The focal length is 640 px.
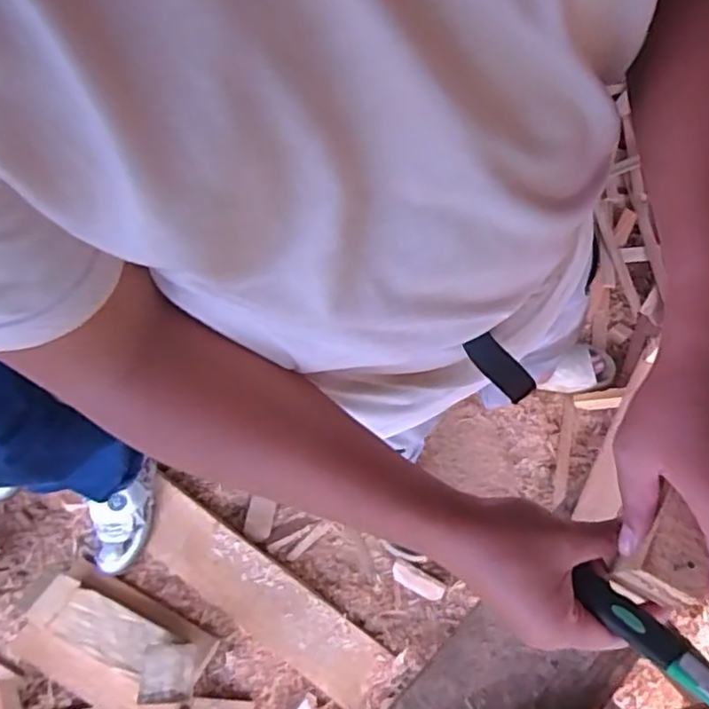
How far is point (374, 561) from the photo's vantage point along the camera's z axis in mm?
1284

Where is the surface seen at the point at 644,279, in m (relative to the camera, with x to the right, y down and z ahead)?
(0.689, -0.179, 1.420)

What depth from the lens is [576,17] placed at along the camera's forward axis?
238 mm

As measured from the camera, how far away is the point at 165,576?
1323mm

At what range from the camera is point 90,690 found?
1176 millimetres

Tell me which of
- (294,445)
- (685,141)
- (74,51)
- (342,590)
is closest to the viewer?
(74,51)

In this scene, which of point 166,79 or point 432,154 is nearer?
point 166,79

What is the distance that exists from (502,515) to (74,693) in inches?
42.05

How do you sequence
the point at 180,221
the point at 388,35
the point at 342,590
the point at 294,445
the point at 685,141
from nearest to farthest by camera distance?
the point at 388,35, the point at 180,221, the point at 685,141, the point at 294,445, the point at 342,590

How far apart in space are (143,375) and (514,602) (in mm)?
265

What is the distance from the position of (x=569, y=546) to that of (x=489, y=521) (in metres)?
0.054

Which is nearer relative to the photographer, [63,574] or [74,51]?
[74,51]

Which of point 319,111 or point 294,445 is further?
point 294,445

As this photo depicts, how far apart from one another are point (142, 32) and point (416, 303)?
7.84 inches

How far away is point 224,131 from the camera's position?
0.232 m

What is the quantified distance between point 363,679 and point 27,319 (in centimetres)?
103.3

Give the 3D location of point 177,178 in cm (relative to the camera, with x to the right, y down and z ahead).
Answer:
(-6.2, -6.4, 23.8)

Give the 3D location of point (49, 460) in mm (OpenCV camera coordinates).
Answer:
(-443, 153, 1024)

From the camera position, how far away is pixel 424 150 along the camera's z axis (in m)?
0.268

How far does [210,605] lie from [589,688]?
31.07 inches

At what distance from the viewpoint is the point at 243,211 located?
26.4cm

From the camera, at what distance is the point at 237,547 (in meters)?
1.266

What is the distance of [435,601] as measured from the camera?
1222mm
